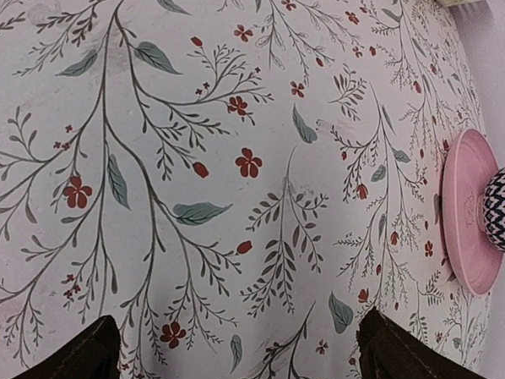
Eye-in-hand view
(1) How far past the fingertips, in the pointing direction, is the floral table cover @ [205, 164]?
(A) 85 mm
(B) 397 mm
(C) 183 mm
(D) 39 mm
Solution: (A) 85 mm
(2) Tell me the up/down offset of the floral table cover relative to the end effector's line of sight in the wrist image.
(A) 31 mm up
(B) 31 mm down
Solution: (A) 31 mm up
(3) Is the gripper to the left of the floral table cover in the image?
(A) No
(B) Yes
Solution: (A) No
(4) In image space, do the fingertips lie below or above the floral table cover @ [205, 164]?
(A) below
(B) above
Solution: (A) below
